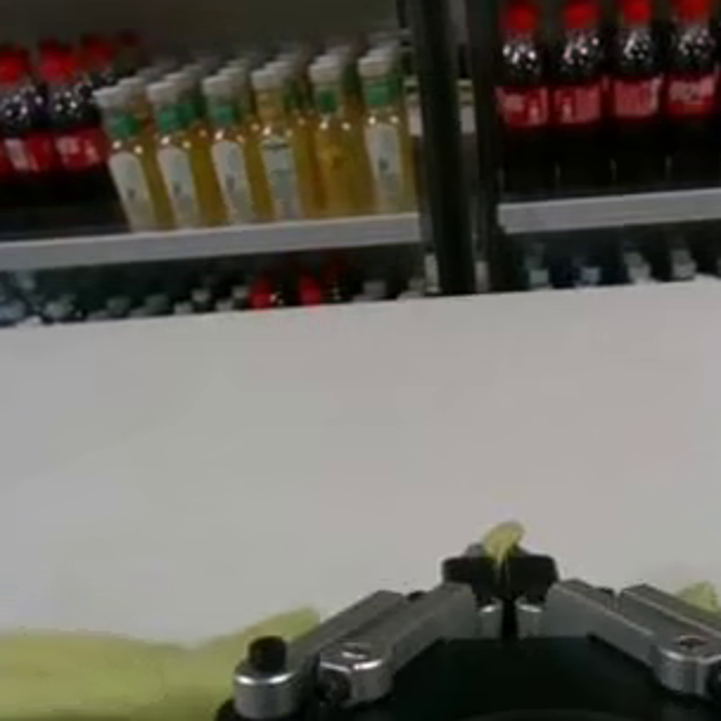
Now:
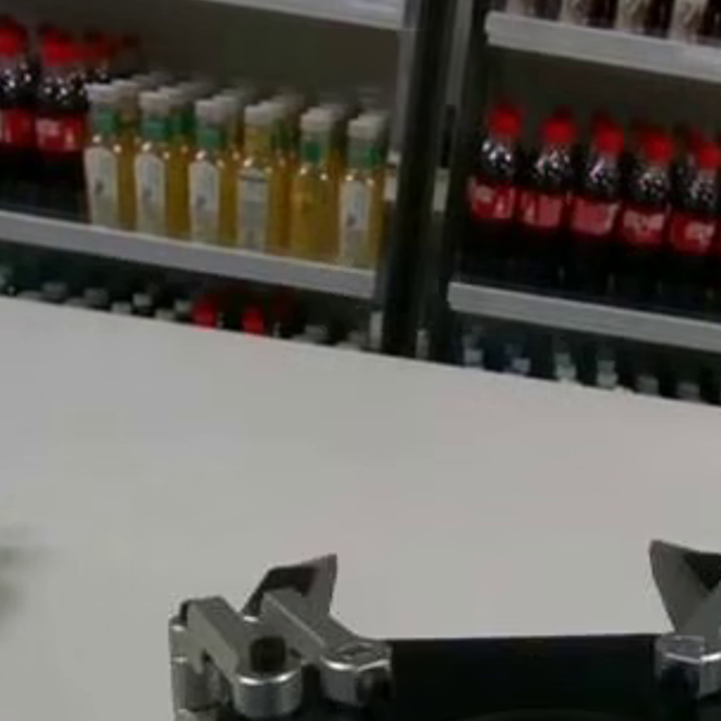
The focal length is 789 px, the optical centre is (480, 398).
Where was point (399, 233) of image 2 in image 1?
[435, 166]
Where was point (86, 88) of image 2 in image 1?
[95, 96]
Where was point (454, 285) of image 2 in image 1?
[503, 208]
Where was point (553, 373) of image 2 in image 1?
[626, 276]
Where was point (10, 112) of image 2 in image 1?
[30, 139]
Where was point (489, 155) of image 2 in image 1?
[512, 58]
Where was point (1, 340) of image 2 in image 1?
[52, 369]
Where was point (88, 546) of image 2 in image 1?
[164, 569]
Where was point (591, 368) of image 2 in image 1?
[665, 262]
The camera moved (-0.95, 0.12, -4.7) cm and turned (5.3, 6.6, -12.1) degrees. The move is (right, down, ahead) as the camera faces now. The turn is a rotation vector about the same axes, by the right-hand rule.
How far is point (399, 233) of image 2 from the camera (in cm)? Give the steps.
Same point in image 1: (435, 166)
Lens distortion: small
Without the rotation = (435, 166) rotated by (-5.3, -6.6, 12.1) degrees = (387, 227)
Disparity in x = 387 - 399 = -12 px
Pixels from centre = 387 - 480 = -93 px
Depth = (focal length · move right - pixels from centre · move ahead) / disparity = (789 · (-0.95) - (-93) · (-4.7)) / (-12) = (-749.55 - 437.1) / (-12) = -1186.65 / (-12) = 98.9 cm
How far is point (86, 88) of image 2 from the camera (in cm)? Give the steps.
Same point in image 1: (95, 96)
Lens distortion: small
Without the rotation = (95, 96) rotated by (-5.3, -6.6, 12.1) degrees = (61, 77)
Disparity in x = 61 - 86 = -25 px
Pixels from centre = 61 - 480 = -419 px
Depth = (focal length · move right - pixels from centre · move ahead) / disparity = (789 · (-0.95) - (-419) · (-4.7)) / (-25) = (-749.55 - 1969.3) / (-25) = -2718.85 / (-25) = 108.8 cm
